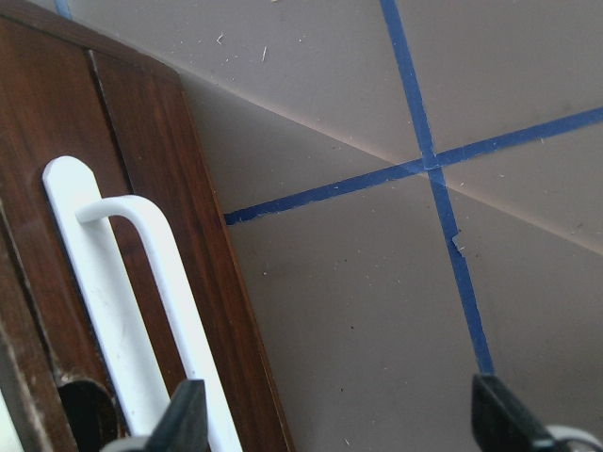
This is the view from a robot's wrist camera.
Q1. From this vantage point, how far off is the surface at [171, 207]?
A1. Approx. 25.8 cm

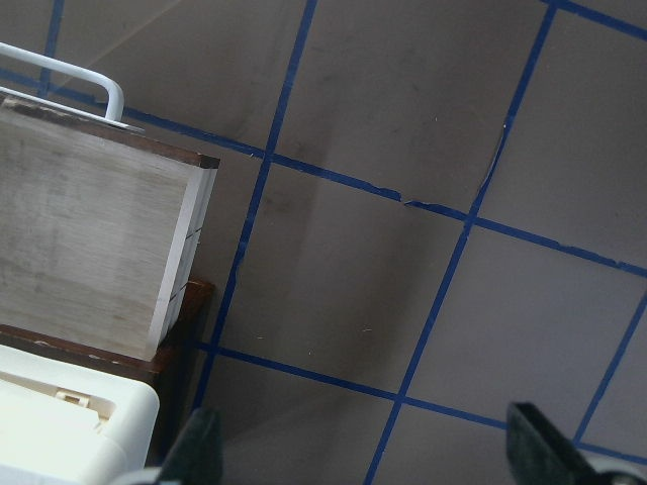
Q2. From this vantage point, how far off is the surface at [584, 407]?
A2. Approx. 58.3 cm

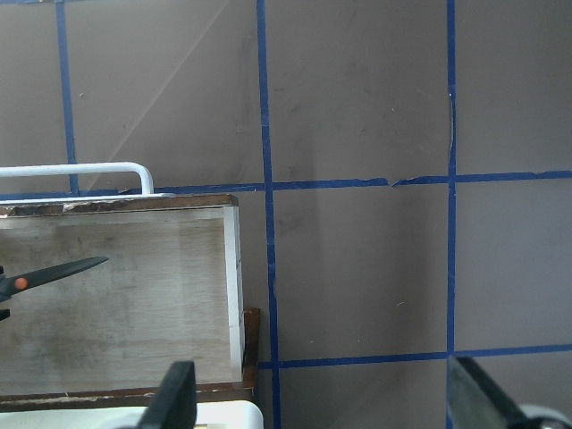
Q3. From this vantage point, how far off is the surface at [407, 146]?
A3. Approx. 52.6 cm

